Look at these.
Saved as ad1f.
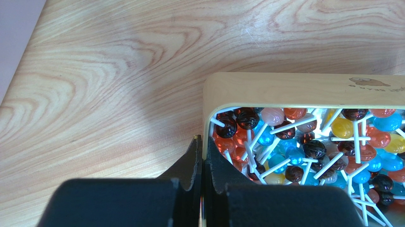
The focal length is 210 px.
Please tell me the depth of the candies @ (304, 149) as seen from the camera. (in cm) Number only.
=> 16.5
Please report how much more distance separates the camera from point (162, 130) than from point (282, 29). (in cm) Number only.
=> 2.4
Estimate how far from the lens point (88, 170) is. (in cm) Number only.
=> 18.3
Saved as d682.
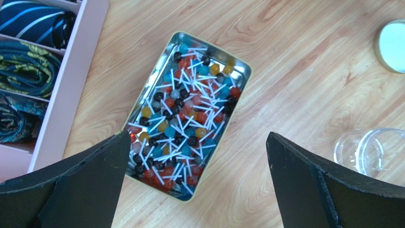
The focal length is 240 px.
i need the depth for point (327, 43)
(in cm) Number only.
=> 37.6
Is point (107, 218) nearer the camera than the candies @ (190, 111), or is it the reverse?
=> point (107, 218)
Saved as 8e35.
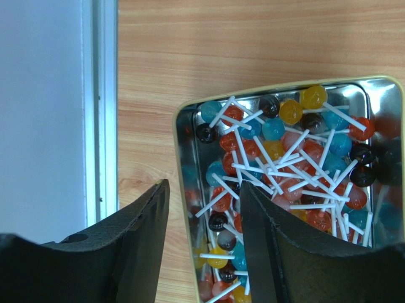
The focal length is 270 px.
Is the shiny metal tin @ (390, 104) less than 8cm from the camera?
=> Nope
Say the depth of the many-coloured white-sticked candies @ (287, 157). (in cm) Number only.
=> 16.7
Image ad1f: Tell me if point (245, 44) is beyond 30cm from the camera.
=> Nope
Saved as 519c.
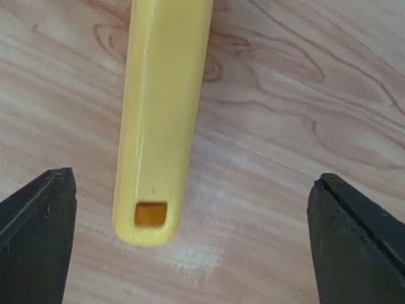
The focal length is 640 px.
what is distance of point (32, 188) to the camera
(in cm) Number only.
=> 12.9
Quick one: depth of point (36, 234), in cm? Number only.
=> 11.5
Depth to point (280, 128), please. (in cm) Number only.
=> 23.4
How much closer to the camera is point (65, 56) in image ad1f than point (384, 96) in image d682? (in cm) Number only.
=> 23.6
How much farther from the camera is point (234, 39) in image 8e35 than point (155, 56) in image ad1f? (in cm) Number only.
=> 3.5
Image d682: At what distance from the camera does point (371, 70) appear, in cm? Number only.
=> 37.9
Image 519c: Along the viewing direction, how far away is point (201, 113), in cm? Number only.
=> 22.6
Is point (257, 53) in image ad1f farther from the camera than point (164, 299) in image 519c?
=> Nope
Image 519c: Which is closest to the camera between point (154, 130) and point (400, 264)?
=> point (400, 264)
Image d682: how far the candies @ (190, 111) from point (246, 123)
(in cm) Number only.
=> 8.4
